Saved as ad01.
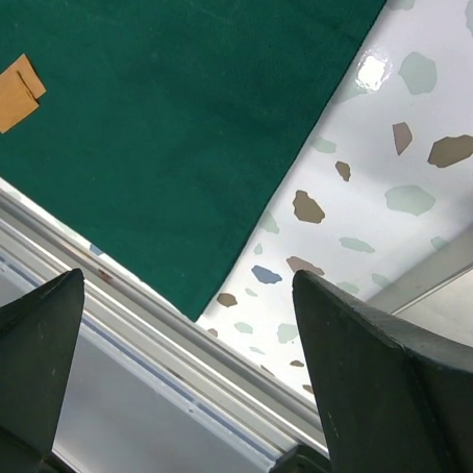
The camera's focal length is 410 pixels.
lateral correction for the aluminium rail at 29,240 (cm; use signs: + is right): -15
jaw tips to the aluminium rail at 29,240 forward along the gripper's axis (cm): 15
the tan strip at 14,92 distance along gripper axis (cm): 16
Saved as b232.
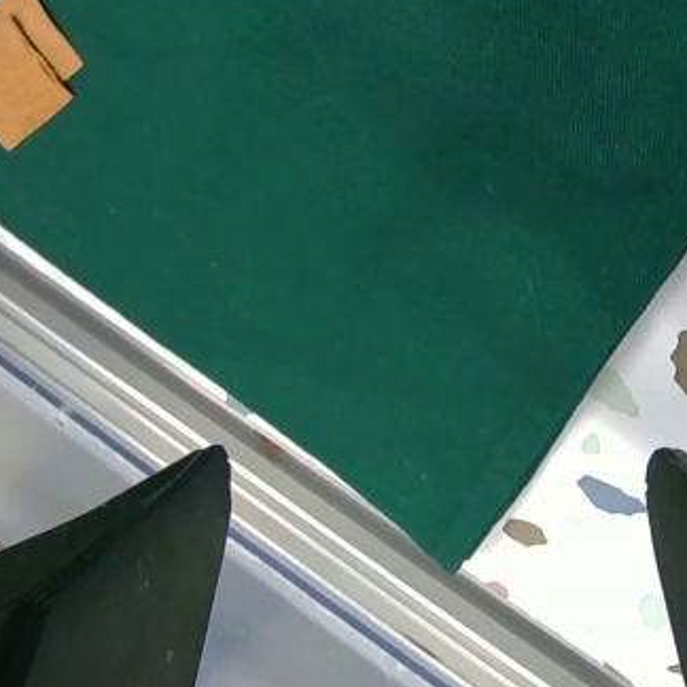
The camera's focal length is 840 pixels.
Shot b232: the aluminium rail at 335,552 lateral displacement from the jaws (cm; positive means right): -4
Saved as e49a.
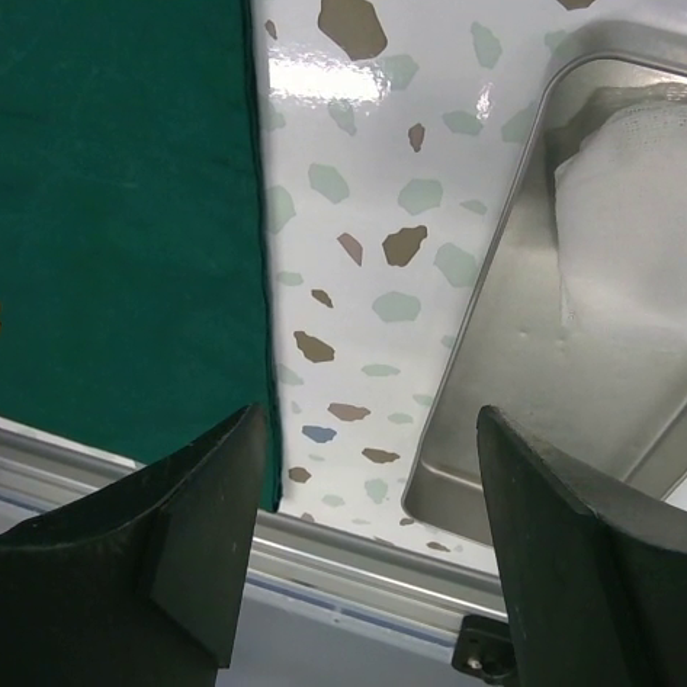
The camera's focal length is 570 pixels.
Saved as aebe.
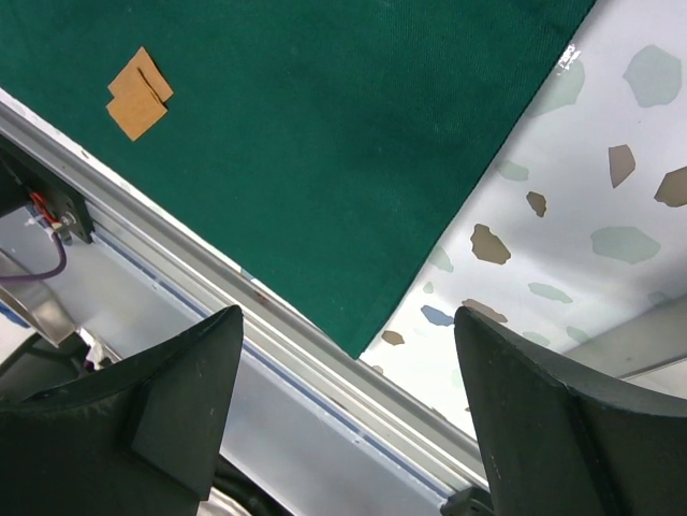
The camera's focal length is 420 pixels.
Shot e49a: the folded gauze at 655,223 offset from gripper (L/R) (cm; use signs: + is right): 8
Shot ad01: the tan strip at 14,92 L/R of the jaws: left
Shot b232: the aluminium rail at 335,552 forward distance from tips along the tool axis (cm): 8
